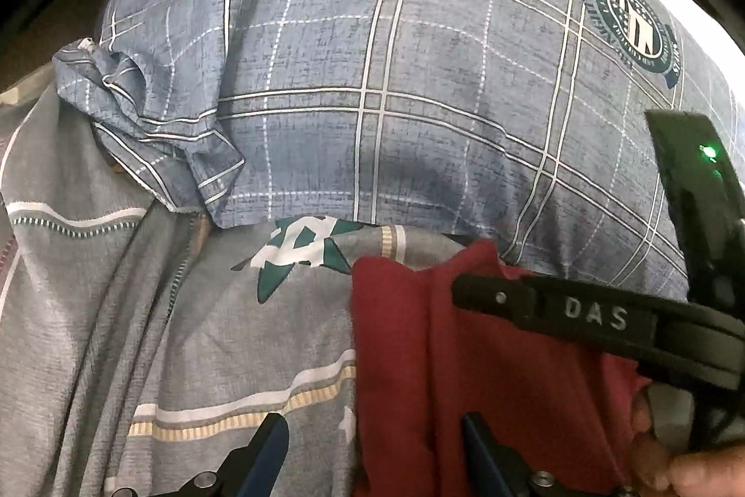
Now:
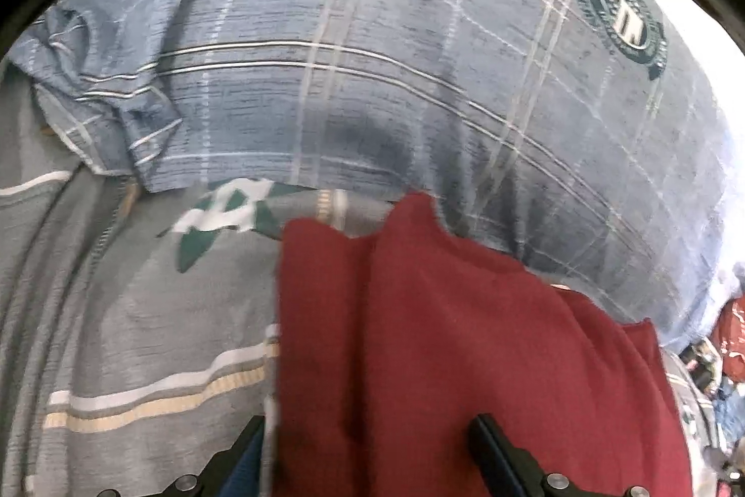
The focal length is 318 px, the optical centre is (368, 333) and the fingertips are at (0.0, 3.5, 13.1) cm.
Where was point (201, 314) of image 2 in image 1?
[280, 339]
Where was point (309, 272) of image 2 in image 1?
[380, 304]
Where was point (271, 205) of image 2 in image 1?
[338, 242]
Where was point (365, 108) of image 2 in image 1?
[415, 149]
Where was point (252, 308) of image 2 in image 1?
[326, 335]
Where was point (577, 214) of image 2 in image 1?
[615, 234]
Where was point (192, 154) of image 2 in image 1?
[257, 193]
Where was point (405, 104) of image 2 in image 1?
[450, 142]
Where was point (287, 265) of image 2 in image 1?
[359, 298]
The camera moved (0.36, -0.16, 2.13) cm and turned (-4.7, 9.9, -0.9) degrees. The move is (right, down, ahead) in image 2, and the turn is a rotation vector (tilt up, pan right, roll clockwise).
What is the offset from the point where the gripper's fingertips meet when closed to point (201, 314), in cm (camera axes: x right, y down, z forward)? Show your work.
In image 1: (280, 339)
Lens distortion: too large to triangulate
Depth: about 13.8 cm
Right of the camera: about -8.1 cm
Down from the camera: about -0.9 cm
From the fingertips = (right, down, depth) - fingertips = (-8.1, -0.9, 13.8) - (0.0, 3.5, 13.1) = (-8.1, -4.4, 0.7) cm
Would closing now pinch that exact spot? no
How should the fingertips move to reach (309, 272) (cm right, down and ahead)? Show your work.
In image 1: (380, 304)
Lens distortion: too large to triangulate
Depth: about 13.7 cm
Right of the camera = (x - centre x) * depth / focal length = (309 - 368) * 13.7 / 318 = -2.5 cm
Down from the camera = (y - centre y) * depth / focal length = (272 - 333) * 13.7 / 318 = -2.6 cm
From the fingertips = (right, down, depth) - fingertips = (-2.5, -2.6, 13.7) - (0.0, 3.5, 13.1) = (-2.5, -6.1, 0.6) cm
Would closing now pinch that exact spot? no
